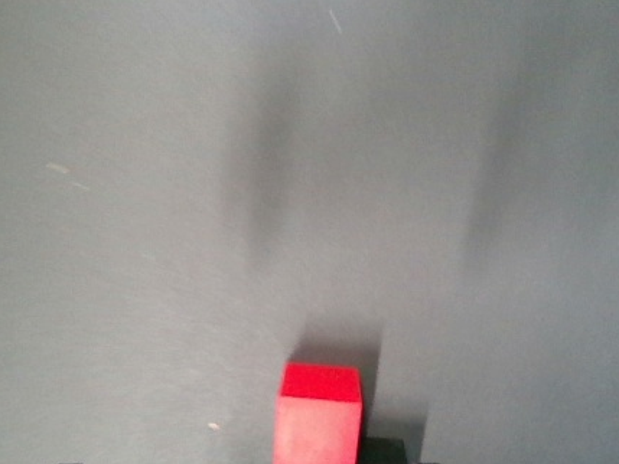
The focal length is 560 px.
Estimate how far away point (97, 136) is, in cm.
24.1
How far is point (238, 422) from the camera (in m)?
0.266
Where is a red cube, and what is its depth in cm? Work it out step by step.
Pixel: (318, 414)
Endpoints: (275, 415), (361, 423)
Size in the image = sqrt((361 - 275)**2 + (423 - 415)**2) = 86 px
Real size ~ 3.3 cm
Depth = focal length * real size / size in the image = 560 * 3.3 / 86 = 21.5 cm
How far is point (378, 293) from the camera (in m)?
0.247
